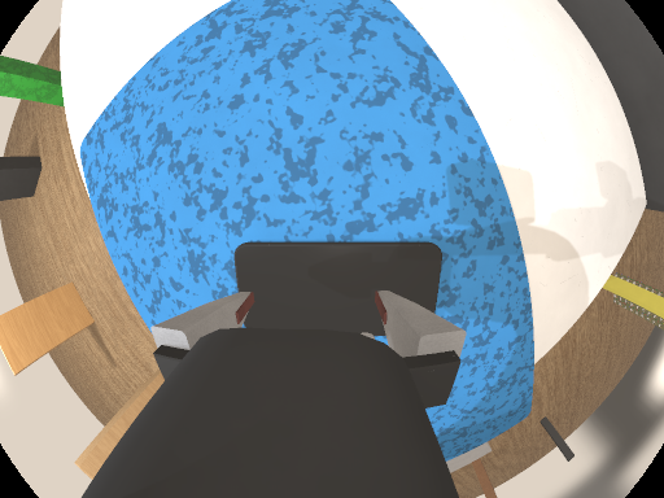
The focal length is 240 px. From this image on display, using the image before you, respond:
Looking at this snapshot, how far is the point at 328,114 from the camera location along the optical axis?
155 millimetres

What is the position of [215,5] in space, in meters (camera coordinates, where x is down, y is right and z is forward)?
(-0.244, -0.117, 0.129)

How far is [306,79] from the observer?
0.149 meters

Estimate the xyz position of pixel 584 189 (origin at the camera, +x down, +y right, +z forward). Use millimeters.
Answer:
(-66, 281, 153)

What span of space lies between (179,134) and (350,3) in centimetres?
19.0

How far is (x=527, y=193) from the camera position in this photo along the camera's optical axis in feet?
0.526

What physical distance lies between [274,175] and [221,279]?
0.312 feet

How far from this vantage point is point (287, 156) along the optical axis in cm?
16.2

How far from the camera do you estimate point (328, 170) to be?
164mm

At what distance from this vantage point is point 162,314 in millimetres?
195

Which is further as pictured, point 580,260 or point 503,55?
point 580,260

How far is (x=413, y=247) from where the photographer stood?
0.165 meters

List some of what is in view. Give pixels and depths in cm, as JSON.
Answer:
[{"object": "phone", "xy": [333, 282], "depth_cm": 17.2}]

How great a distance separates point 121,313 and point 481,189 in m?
1.858

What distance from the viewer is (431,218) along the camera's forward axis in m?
0.168

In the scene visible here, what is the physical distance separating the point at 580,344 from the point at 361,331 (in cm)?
230.2

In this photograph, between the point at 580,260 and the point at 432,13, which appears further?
the point at 580,260
